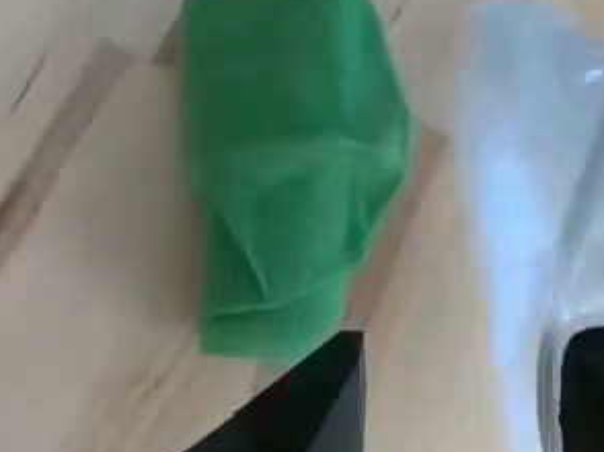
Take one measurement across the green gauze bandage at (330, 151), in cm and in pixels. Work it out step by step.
Actual size ~ 6.5 cm
Opposite edges: (187, 162), (410, 146)
Apparent size = sqrt((410 - 187)**2 + (162 - 146)**2) = 224 px
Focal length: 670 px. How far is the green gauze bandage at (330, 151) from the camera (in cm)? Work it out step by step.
Distance from the camera = focal length * actual size / apparent size = 670 * 6.5 / 224 = 19.4 cm
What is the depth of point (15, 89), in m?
0.187
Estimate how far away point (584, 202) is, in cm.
27.7
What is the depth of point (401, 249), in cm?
23.6
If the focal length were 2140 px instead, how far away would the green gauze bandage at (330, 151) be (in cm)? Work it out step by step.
Distance from the camera = focal length * actual size / apparent size = 2140 * 6.5 / 224 = 62.1 cm
